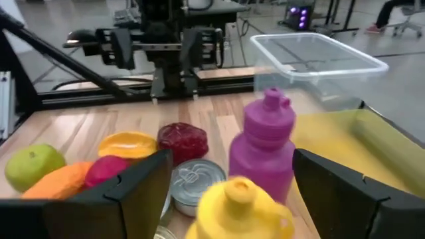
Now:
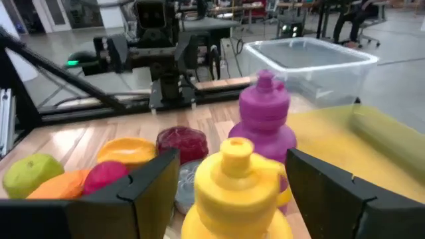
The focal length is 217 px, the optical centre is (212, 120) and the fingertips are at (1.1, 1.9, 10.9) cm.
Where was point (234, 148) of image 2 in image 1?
[238, 191]
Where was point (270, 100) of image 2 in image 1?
[275, 120]
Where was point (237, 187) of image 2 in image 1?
[239, 229]
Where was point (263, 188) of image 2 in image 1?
[265, 233]
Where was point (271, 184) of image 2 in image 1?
[273, 227]
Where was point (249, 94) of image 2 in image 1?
[254, 111]
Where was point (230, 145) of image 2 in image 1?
[234, 186]
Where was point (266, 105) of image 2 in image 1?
[271, 126]
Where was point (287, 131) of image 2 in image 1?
[289, 147]
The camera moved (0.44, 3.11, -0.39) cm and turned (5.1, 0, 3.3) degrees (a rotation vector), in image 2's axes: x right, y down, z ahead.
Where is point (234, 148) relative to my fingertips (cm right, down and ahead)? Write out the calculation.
In image 1: (238, 191)
Lens distortion: small
Corrected for the turn = (238, 191) rotated by (-5.1, 0, -3.3) degrees = (244, 211)
Shift in y = 211 − 148 = 63 px
Pixels from centre = 211 − 120 = 91 px
Depth = (focal length × move down − pixels from centre × move ahead) ÷ shift = (217 × 3.11 − 91 × (-0.39)) ÷ 63 = (674.87 − (-35.49)) ÷ 63 = 710.36 ÷ 63 = 11.3 cm
Right of the camera = (x − centre x) × depth ÷ focal length = (234 − 212) × 11.3 ÷ 217 = 1.1 cm
Down from the camera = (y − centre y) × depth ÷ focal length = (148 − 120) × 11.3 ÷ 217 = 1.5 cm
From the fingertips = (right, down, depth) − fingertips = (1.1, 1.5, 11.3) − (1.1, 1.9, 10.9) = (0.0, -0.4, 0.4) cm
If I closed now, would that point be between the fingertips? yes
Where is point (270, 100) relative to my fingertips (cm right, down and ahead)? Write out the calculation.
In image 1: (275, 120)
Lens distortion: small
Corrected for the turn = (275, 120) rotated by (-5.1, 0, -3.3) degrees = (276, 136)
Shift in y = 136 − 100 = 36 px
Pixels from centre = 136 − 120 = 16 px
Depth = (focal length × move down − pixels from centre × move ahead) ÷ shift = (217 × 3.11 − 16 × (-0.39)) ÷ 36 = (674.87 − (-6.24)) ÷ 36 = 681.11 ÷ 36 = 18.9 cm
Right of the camera = (x − centre x) × depth ÷ focal length = (270 − 212) × 18.9 ÷ 217 = 5.1 cm
Down from the camera = (y − centre y) × depth ÷ focal length = (100 − 120) × 18.9 ÷ 217 = -1.7 cm
From the fingertips = (right, down, depth) − fingertips = (5.1, -1.7, 18.9) − (1.1, 1.9, 10.9) = (4.0, -3.6, 8.0) cm
If I closed now, would that point be between the fingertips? no
